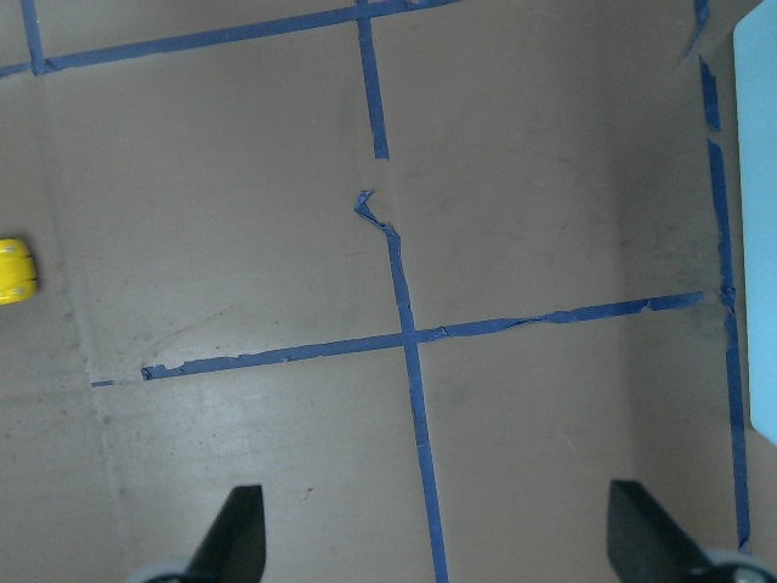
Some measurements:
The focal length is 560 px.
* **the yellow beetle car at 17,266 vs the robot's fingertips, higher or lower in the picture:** higher
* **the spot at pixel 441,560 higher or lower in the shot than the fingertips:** lower
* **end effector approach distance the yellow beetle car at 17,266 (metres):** 0.267
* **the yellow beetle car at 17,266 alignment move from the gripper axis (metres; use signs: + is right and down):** -0.294, -0.053
